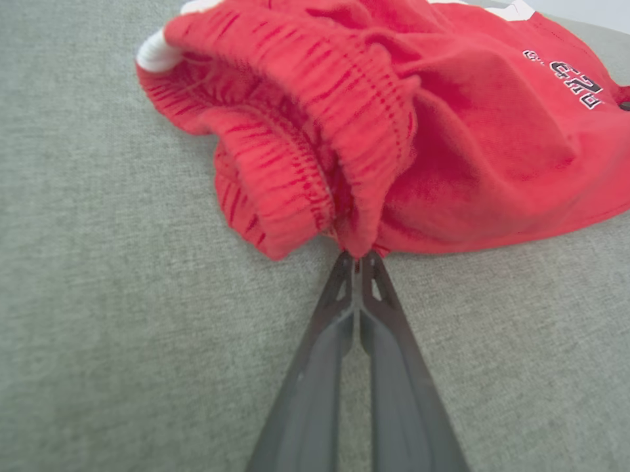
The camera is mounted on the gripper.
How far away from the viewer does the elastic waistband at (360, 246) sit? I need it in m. about 0.085 meters
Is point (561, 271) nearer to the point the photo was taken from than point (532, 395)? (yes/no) no
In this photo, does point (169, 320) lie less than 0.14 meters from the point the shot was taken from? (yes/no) yes
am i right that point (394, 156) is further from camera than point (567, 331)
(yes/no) no
